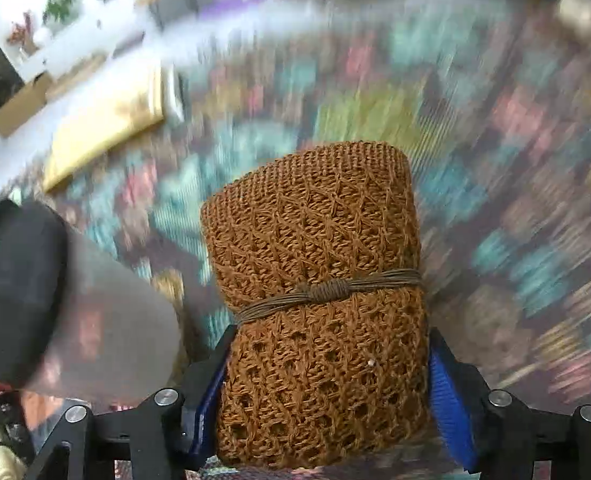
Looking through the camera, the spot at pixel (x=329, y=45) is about 34 cm away.
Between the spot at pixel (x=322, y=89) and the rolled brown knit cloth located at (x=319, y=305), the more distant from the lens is the spot at pixel (x=322, y=89).
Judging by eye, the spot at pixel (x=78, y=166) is 31 cm from the camera.
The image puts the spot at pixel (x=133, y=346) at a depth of 13 cm.
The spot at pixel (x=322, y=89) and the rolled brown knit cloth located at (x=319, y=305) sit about 26 cm from each other.
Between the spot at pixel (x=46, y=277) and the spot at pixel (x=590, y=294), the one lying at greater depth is the spot at pixel (x=590, y=294).
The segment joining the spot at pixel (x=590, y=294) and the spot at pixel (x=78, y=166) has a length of 48 cm.
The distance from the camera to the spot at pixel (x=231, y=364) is 9 cm.
